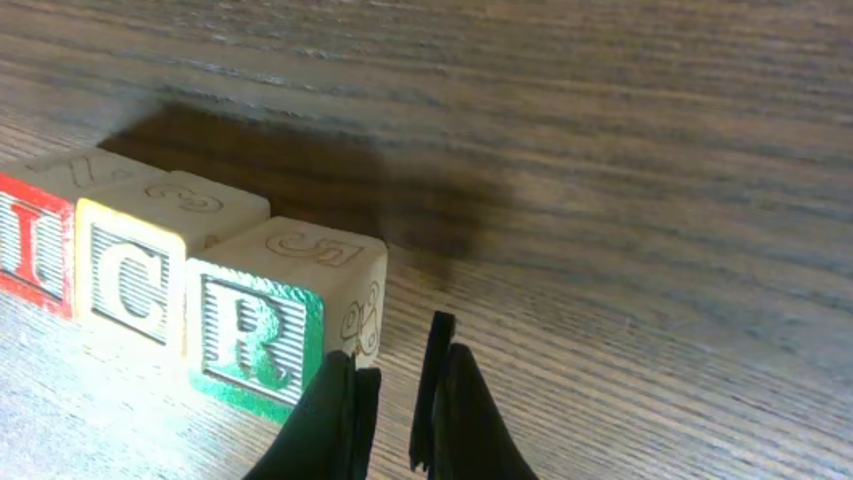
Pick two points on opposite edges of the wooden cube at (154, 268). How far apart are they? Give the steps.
Actual size: about 4.0 cm
Edge pixels: (133, 335), (185, 173)
Apparent size = sqrt((185 - 133)^2 + (335 - 173)^2) = 170 px
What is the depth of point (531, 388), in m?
0.11
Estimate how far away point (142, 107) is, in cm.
13.6
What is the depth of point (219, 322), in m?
0.10
